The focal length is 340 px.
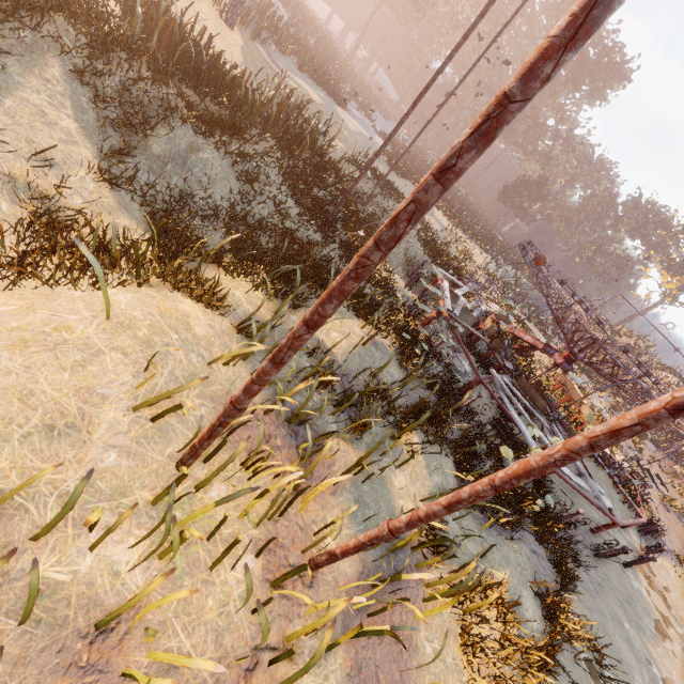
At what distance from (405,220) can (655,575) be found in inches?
677

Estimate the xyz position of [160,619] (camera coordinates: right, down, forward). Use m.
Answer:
(-1.61, 2.46, 3.04)

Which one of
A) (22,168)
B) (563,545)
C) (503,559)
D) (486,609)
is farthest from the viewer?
(563,545)

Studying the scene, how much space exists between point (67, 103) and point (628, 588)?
18.7 m

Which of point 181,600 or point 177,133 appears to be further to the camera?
point 177,133

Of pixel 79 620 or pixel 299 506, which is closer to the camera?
pixel 79 620

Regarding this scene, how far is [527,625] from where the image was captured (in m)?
6.53

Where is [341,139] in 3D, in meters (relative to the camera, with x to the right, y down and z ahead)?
(-0.03, -12.23, 20.66)

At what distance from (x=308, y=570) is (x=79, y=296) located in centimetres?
455

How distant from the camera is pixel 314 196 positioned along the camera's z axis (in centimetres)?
1168

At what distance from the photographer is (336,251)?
12.4 m

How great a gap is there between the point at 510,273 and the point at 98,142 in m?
35.7

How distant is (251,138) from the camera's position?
9.93 m

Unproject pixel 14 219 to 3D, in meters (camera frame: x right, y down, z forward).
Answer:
(-5.04, -1.88, 5.27)

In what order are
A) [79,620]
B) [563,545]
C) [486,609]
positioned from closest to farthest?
[79,620]
[486,609]
[563,545]

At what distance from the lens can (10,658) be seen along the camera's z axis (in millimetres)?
2373

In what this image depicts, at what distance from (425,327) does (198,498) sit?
11.2 meters

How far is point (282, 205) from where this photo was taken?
34.1 feet

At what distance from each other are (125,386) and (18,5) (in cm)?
737

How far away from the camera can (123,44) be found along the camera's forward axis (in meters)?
7.54

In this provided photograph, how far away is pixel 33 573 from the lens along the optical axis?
225 cm

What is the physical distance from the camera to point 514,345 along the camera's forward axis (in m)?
17.2

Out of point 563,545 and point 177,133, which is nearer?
point 177,133
